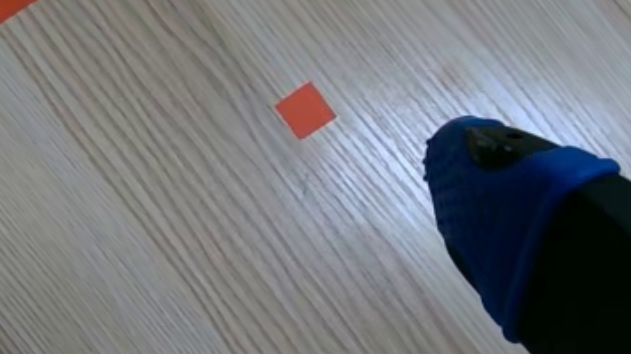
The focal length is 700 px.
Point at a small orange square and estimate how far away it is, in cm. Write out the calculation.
Location: (303, 109)
Edges: (291, 92), (317, 128)
Size in the image = sqrt((317 - 291)^2 + (128 - 92)^2) = 44 px
Real size ≈ 1.9 cm
Distance from the camera = focal length * real size / size in the image = 700 * 1.9 / 44 = 30.2 cm
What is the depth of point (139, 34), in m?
0.303
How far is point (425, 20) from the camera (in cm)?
32.2
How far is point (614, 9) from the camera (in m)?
0.337
